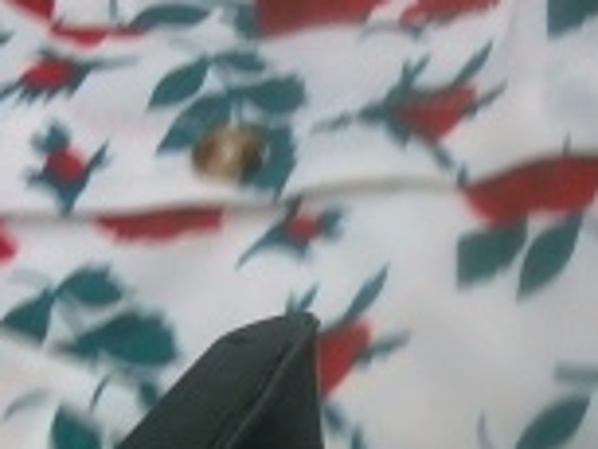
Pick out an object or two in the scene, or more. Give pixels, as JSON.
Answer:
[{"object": "small brass-coloured button", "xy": [236, 150]}]

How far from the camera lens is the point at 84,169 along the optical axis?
18.0cm

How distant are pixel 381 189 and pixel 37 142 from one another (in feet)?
0.230

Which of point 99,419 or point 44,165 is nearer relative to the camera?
point 99,419

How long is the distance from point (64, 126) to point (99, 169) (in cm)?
1.4

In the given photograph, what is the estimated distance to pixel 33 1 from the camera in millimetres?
211

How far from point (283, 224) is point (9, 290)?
0.051m

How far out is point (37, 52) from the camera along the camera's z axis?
0.203 m

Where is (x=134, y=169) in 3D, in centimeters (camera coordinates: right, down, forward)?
(-3.0, -1.0, 17.8)

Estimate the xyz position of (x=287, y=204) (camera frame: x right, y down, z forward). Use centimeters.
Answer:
(-0.1, -0.3, 16.7)

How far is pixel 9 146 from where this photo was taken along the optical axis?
0.187 metres

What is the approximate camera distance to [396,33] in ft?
0.611

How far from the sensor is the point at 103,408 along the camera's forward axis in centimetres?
14.8

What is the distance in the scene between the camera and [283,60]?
189mm

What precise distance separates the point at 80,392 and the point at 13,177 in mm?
49

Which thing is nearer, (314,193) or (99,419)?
(99,419)

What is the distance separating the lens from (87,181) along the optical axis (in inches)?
7.03

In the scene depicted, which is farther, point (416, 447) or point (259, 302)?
point (259, 302)
